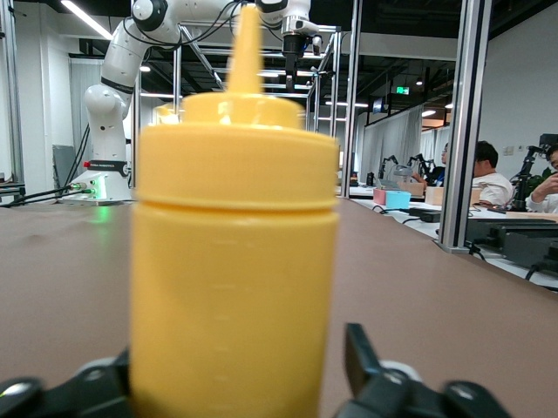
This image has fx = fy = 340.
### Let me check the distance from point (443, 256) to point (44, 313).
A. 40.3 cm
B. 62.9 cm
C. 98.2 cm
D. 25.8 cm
B

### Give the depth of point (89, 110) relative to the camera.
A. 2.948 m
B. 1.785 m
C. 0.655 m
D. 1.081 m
D

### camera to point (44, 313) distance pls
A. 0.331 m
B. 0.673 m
A

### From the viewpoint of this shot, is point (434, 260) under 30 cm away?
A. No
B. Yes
A

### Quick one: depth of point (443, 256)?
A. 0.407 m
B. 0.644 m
B

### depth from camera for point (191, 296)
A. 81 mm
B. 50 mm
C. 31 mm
A

